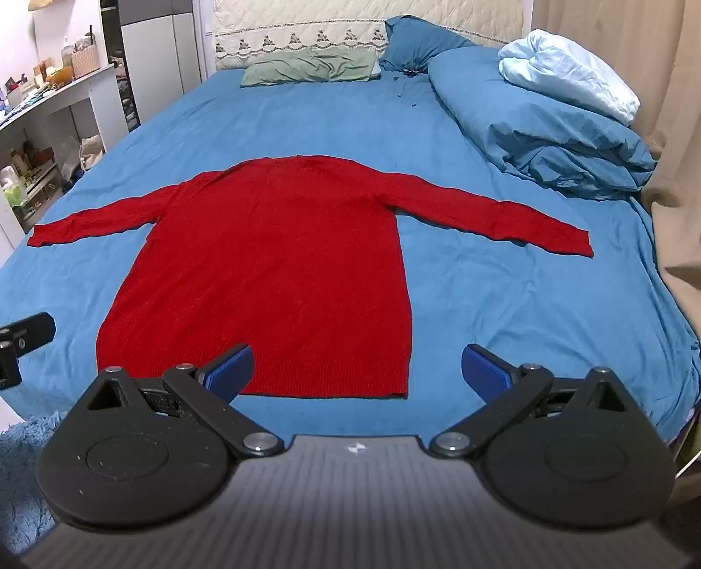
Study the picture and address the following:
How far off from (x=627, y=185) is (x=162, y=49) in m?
2.180

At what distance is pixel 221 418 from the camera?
0.065 meters

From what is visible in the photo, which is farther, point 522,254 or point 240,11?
point 240,11

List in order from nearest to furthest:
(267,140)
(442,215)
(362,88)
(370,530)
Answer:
1. (370,530)
2. (442,215)
3. (267,140)
4. (362,88)

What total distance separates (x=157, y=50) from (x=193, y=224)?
5.475 feet

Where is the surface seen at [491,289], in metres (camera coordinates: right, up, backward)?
(0.163, -0.015, -0.361)

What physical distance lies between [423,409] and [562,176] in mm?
674

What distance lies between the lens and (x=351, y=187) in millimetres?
507

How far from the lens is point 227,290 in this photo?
0.328m

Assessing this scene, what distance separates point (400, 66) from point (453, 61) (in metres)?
0.496

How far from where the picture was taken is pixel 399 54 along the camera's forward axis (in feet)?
4.648

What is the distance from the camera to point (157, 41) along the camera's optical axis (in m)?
1.180

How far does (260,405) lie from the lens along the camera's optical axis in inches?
9.80

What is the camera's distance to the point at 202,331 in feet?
0.941

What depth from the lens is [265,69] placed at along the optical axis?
4.221 feet

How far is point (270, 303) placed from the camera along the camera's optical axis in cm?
32.1

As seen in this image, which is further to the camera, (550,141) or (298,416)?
(550,141)

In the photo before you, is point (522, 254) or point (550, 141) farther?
point (550, 141)

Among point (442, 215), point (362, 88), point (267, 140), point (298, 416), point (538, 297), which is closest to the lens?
point (298, 416)

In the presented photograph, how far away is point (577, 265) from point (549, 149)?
355 mm

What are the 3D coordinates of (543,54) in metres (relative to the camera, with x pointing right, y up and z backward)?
(0.463, 0.544, -0.555)

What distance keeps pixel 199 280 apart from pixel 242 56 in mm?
1882

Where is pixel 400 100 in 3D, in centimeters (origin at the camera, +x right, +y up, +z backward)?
(18.1, 69.7, -113.9)
